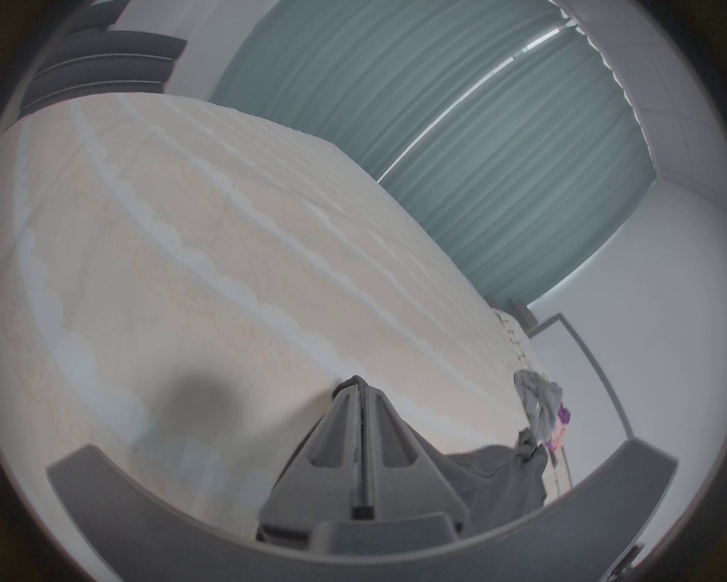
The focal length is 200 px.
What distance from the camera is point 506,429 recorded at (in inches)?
9.61

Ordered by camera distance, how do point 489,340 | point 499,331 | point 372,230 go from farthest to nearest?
point 499,331 → point 489,340 → point 372,230

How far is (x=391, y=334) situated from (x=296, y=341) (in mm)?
100

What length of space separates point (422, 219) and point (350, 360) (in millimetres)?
1371

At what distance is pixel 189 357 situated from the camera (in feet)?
0.213

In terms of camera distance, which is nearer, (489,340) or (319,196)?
(319,196)

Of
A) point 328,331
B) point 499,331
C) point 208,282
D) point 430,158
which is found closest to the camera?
point 208,282

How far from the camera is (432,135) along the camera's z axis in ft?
3.308

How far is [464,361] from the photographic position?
27.8 centimetres

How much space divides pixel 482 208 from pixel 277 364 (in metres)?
1.535

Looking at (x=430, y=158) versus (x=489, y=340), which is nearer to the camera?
(x=489, y=340)

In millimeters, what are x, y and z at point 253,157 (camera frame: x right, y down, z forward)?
(-146, -177, 210)

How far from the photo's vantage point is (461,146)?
3.294 ft

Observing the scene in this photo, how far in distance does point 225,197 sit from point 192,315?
0.112 metres

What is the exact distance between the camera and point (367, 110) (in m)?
0.999

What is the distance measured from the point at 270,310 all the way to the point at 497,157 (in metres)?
1.560

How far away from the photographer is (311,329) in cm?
12.4

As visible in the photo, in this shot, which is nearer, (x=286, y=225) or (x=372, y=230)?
(x=286, y=225)

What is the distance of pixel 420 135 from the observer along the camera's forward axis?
102.7 centimetres

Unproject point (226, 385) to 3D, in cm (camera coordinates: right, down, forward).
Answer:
(-6.0, 4.1, 7.0)

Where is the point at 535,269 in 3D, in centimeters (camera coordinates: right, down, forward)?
(149.0, -18.7, 134.9)

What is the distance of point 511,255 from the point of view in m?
1.328

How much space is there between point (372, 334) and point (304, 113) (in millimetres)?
1618
